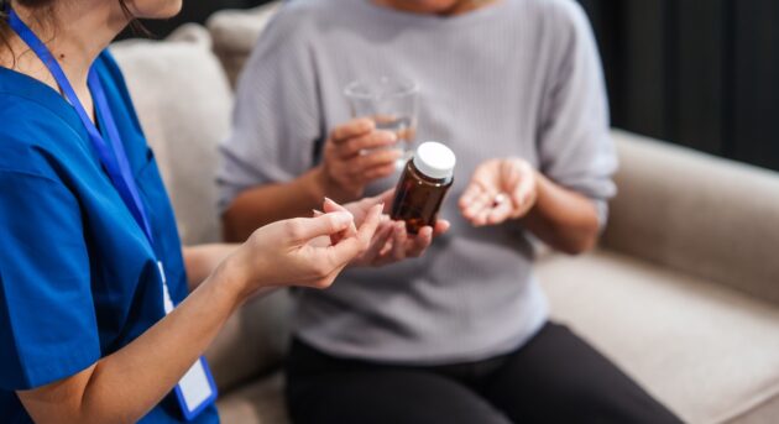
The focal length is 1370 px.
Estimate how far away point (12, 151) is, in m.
1.368
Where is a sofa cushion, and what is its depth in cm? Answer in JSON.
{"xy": [181, 119], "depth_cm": 223.2}
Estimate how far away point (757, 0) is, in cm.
288.8
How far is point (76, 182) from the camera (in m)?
1.409
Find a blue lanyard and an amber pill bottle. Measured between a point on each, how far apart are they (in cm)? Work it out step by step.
Blue lanyard: at (95, 137), depth ≈ 150.2 cm
Amber pill bottle: at (423, 186), depth ≈ 154.7 cm
Difference across the image ≈ 36.5 cm
Depth difference = 154.7 - 150.2 = 4.5 cm
Total distance = sqrt(difference across the image^2 + depth difference^2) = sqrt(36.5^2 + 4.5^2) = 36.8 cm
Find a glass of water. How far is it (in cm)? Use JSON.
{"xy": [387, 108], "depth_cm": 179.2}
